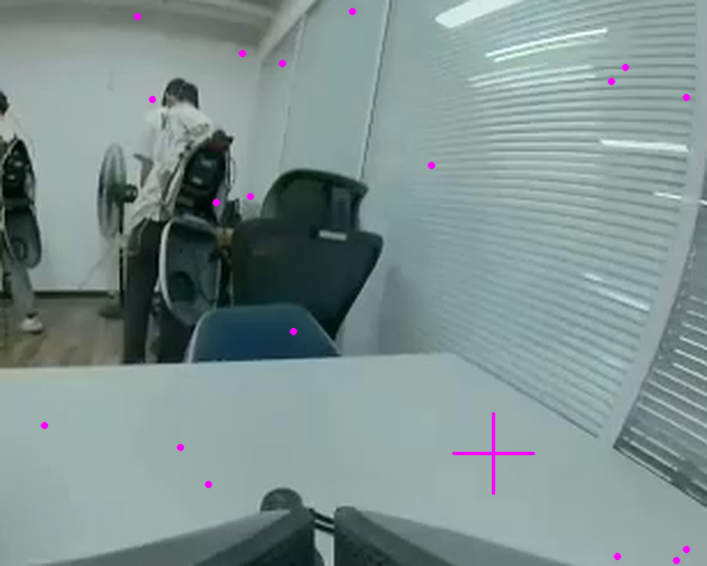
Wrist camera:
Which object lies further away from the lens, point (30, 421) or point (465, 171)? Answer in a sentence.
Of point (30, 421) and point (465, 171), the more distant from the viewpoint is point (465, 171).
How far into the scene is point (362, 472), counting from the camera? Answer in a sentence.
The camera sees point (362, 472) at a depth of 399 mm.
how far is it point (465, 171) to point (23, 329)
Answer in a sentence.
distance from point (465, 171) to point (23, 329) is roughly 3184 mm
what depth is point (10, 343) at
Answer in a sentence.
In this image, the depth of point (10, 343) is roughly 1905 mm.
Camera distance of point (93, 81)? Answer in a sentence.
The distance from the camera to point (93, 81) comes out to 2620 mm.
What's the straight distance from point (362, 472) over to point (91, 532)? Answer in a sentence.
As the crow flies, point (362, 472) to point (91, 532) is 317 mm.
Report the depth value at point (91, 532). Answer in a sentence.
Along the camera's viewing axis, point (91, 532) is 225 mm out.
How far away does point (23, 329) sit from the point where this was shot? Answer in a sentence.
In this image, the depth of point (23, 329) is roughly 2099 mm.
